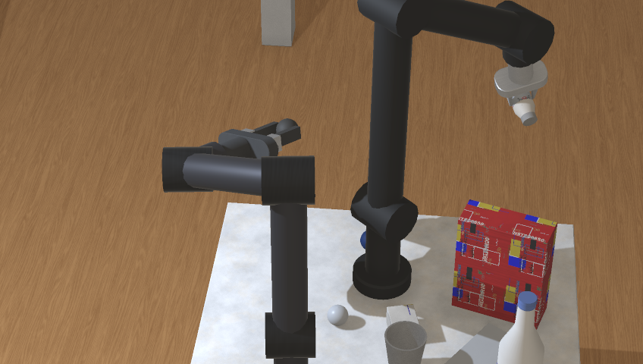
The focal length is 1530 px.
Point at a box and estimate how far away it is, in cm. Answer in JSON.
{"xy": [502, 260], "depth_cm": 278.6}
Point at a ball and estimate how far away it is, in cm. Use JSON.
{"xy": [337, 315], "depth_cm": 283.4}
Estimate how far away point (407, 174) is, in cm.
432.0
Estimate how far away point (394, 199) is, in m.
2.79
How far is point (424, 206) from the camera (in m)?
4.21
